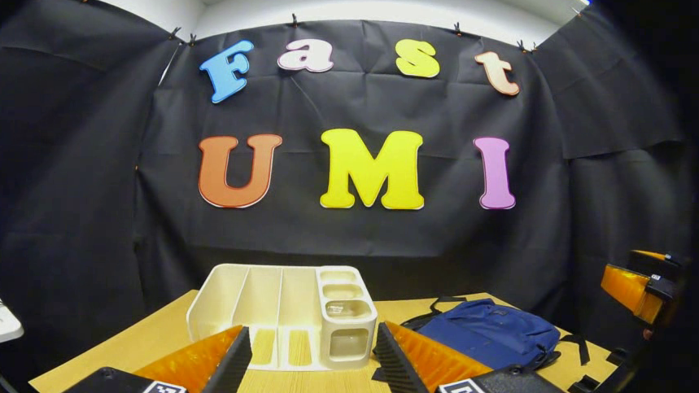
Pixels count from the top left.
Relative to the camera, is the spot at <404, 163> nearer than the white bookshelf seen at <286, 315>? No
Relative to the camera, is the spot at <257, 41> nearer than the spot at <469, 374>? No
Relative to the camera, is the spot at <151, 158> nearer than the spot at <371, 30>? Yes
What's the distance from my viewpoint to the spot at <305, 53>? Roughly 895 millimetres
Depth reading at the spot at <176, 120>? Roughly 779 millimetres
